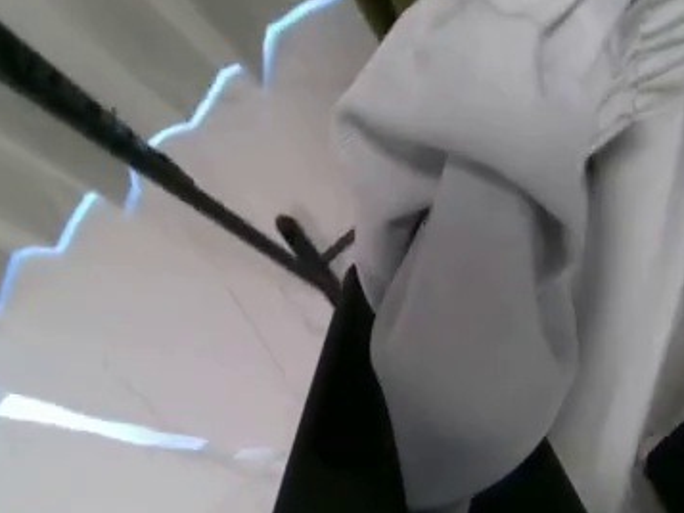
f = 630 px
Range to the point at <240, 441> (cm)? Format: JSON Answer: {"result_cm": 112.2}
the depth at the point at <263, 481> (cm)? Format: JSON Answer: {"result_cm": 107.8}
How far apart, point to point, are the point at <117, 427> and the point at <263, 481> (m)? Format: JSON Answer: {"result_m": 0.351}
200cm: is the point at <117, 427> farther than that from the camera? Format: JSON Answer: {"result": false}
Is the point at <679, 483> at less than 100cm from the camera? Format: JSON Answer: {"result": true}
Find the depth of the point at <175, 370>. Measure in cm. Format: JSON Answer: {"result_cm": 122.8}
